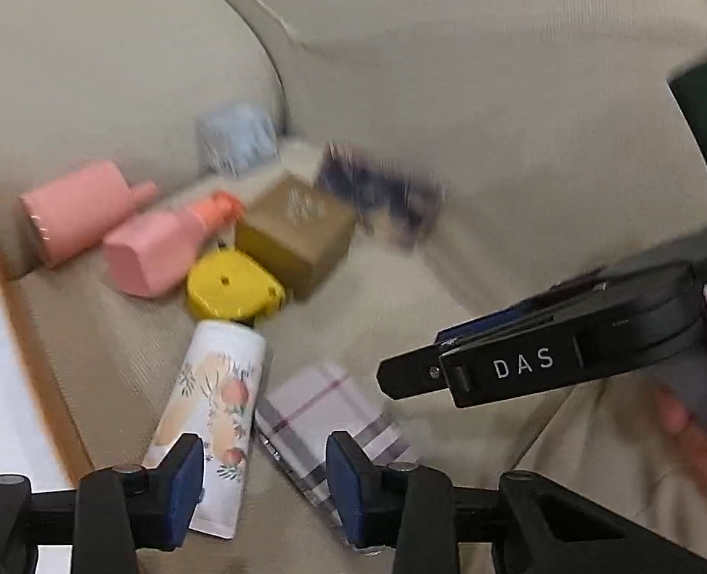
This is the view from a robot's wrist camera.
Operator: Find out if the surface at (199, 346) is farther than 13 centimeters from the camera
Answer yes or no.
Robot: yes
Operator: Find out if the surface at (43, 252) is farther than 60 centimeters from the camera
Answer yes or no.
Robot: no
Operator: For this image, is the surface at (101, 387) less than 20 centimeters away from the camera? Answer yes or no.
Robot: no
Operator: The surface at (84, 378) or the surface at (420, 496): which one is nearer the camera?
Robot: the surface at (420, 496)
Operator: In this picture, how far from the camera is the surface at (296, 255)?
Robot: 32.1 centimeters
Operator: How far do you reckon the surface at (43, 252) is from the surface at (296, 255)?
Robot: 17.1 centimeters
Operator: Tell me the distance from the viewpoint to the surface at (425, 429).
Robot: 30.6 centimeters
Operator: I need the actual distance from the surface at (199, 346) to the surface at (84, 378), not the on-screen one.
Robot: 8.0 centimeters
